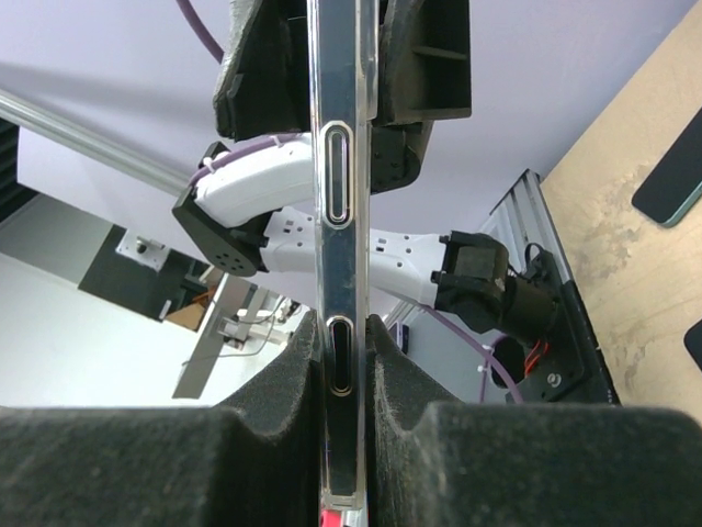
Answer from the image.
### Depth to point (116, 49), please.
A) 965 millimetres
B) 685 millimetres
B)

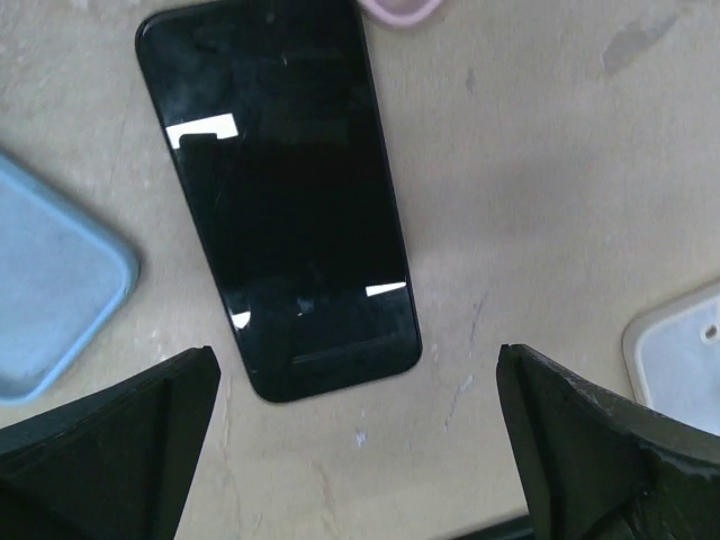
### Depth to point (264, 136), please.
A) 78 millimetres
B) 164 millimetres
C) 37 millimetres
B)

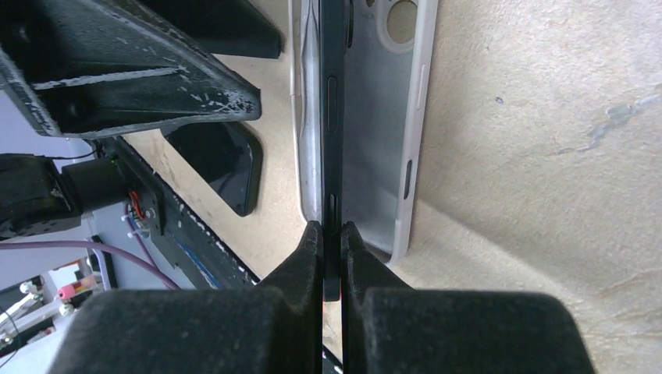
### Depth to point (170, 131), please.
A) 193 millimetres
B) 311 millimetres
B)

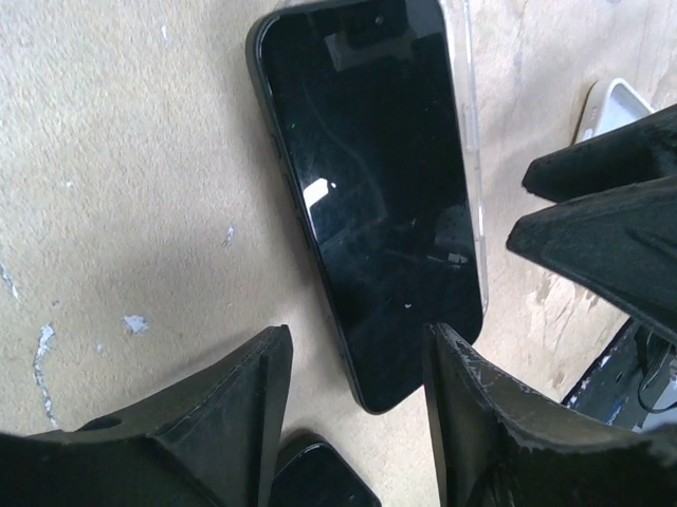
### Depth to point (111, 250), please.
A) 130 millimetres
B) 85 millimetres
A)

